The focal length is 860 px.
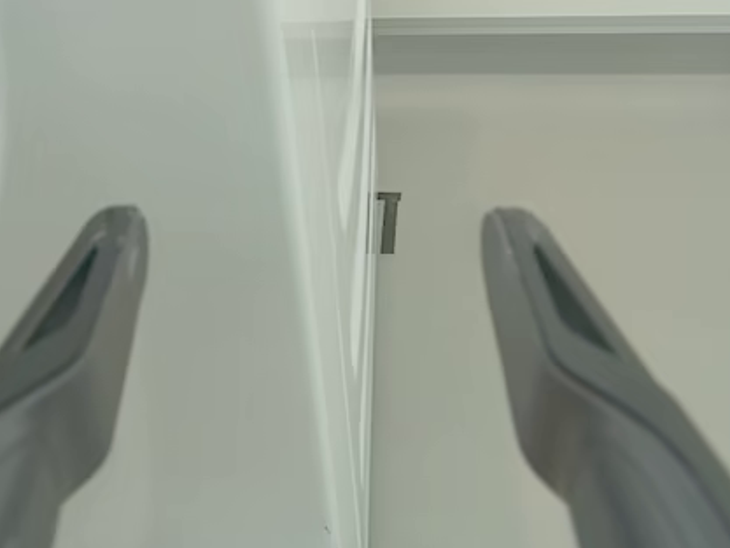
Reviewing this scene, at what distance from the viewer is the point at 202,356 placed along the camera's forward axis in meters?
0.278

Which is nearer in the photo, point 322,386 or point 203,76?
point 203,76

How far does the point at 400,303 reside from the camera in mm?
737

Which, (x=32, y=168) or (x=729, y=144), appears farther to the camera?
(x=729, y=144)

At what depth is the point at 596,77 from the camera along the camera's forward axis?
100.4 centimetres

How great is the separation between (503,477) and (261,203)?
424 millimetres

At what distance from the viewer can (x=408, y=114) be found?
965 millimetres

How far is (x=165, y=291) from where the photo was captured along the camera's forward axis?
257mm

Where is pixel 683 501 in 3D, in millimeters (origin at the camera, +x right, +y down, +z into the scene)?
(27, 19, 77)

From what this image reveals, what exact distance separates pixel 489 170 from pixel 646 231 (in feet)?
0.542

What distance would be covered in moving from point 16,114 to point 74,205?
3.2 centimetres

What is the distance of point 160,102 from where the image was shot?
0.692ft

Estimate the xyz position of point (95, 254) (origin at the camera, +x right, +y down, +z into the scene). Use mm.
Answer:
(-32, -2, 98)

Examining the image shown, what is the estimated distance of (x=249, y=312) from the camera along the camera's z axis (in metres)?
0.264

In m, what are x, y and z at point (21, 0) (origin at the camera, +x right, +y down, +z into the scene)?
(-0.081, -0.065, 0.192)

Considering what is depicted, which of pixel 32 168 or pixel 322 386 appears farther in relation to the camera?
pixel 322 386

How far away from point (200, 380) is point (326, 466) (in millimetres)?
65

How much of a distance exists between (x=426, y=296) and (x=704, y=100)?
0.434 meters

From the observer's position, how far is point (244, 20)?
0.196 metres

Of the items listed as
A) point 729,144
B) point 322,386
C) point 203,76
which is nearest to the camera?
point 203,76

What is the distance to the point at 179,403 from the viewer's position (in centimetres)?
29.6

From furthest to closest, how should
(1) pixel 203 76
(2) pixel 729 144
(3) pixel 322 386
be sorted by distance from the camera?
1. (2) pixel 729 144
2. (3) pixel 322 386
3. (1) pixel 203 76

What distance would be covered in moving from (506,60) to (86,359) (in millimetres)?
1021
